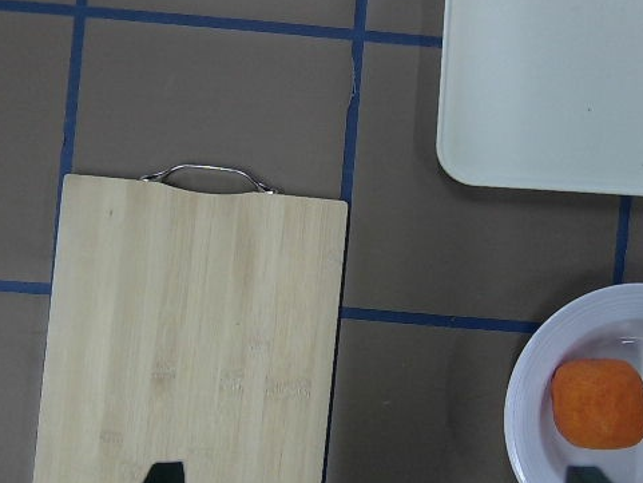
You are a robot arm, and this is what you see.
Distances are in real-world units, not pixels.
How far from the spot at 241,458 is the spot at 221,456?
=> 1.7 centimetres.
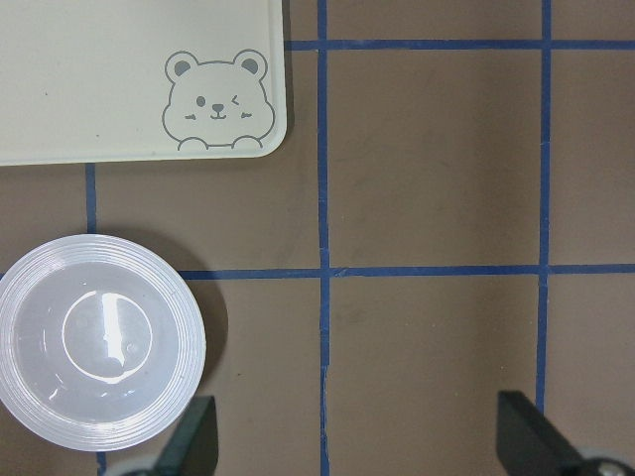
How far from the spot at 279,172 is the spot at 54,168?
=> 23.6 centimetres.
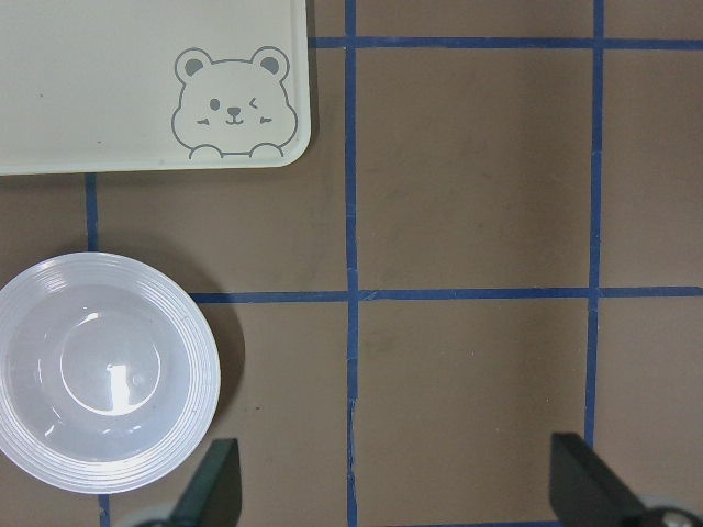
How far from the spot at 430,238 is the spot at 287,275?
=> 14.3 centimetres.
